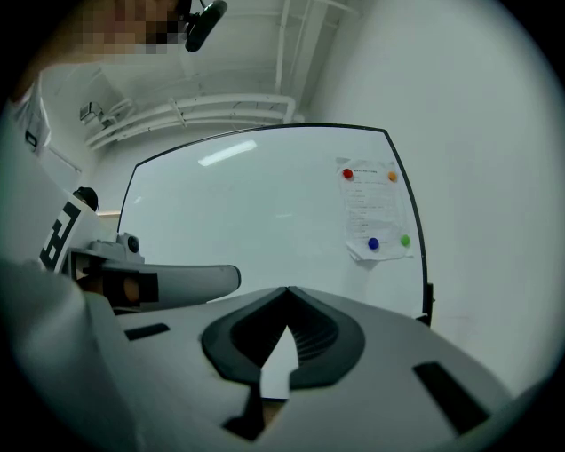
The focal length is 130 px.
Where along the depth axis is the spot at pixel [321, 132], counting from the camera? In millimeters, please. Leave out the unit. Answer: 390
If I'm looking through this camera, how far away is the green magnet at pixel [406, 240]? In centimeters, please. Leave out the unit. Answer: 29.2
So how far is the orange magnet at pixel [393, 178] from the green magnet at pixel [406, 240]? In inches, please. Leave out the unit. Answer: 7.6
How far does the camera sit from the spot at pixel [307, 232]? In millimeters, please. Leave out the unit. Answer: 324
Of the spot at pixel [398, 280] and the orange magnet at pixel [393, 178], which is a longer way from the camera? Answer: orange magnet at pixel [393, 178]
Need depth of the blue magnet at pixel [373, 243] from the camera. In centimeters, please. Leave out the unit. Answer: 29.7
